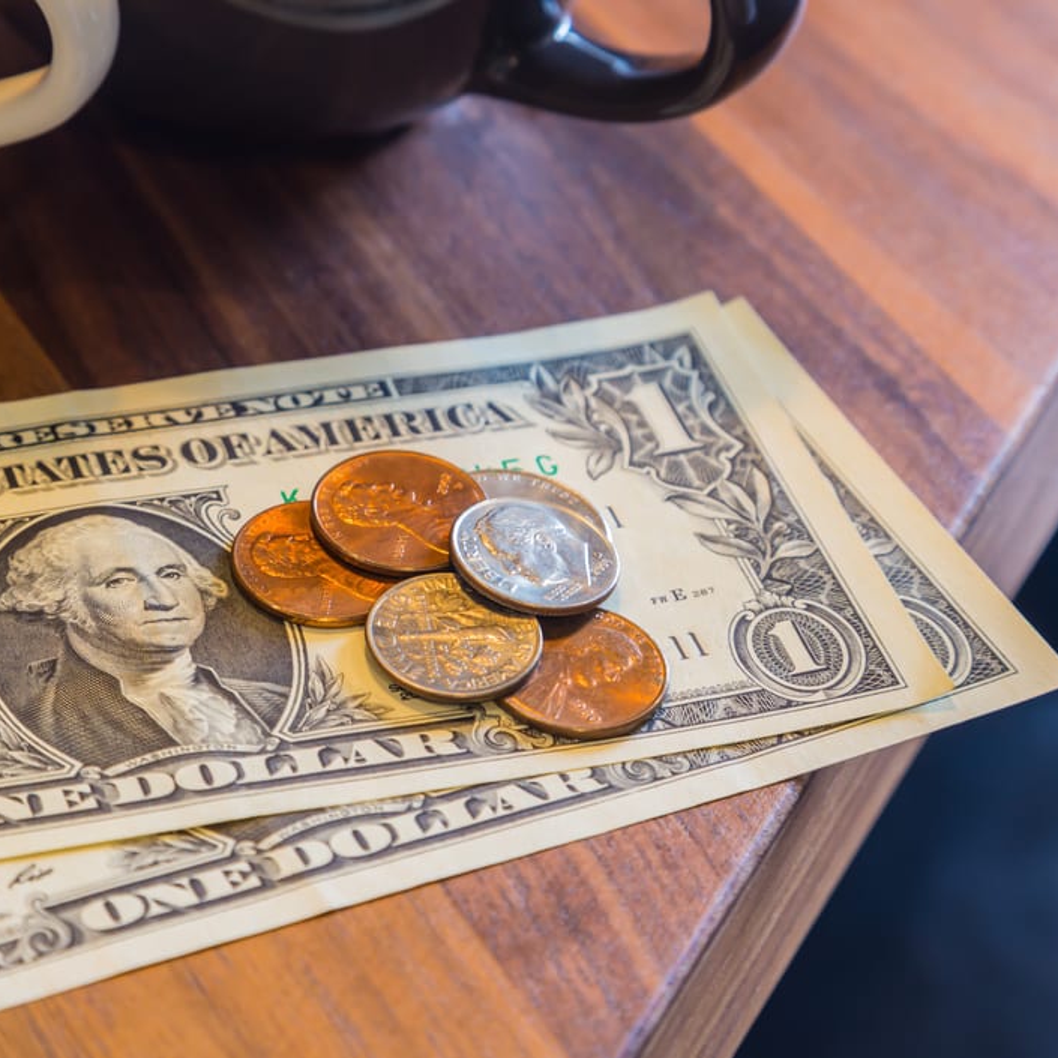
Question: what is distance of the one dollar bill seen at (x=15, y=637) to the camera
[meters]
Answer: ~0.255 m

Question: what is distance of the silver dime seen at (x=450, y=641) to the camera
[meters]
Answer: ~0.256 m

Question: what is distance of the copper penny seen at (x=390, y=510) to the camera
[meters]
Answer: ~0.270 m

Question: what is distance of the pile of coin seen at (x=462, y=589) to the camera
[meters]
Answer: ~0.261 m

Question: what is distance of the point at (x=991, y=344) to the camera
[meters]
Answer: ~0.309 m

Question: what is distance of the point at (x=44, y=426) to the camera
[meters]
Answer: ~0.278 m

